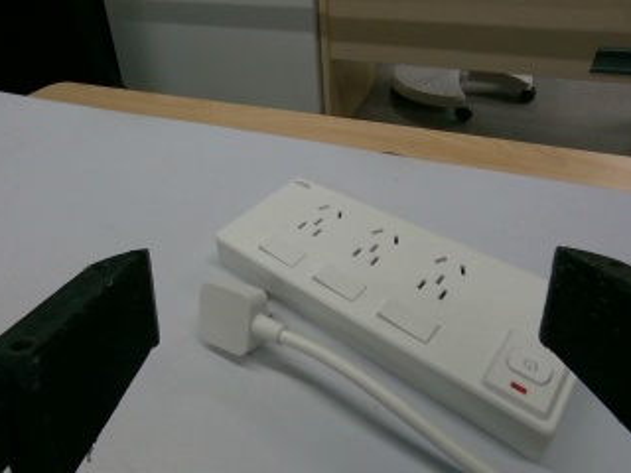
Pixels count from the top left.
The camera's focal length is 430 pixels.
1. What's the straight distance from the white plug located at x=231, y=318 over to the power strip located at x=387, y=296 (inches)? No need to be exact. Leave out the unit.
3
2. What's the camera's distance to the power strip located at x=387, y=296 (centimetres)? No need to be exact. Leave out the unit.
23
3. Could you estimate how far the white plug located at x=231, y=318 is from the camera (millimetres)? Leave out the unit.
226
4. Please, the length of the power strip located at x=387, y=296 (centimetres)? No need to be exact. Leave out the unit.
21
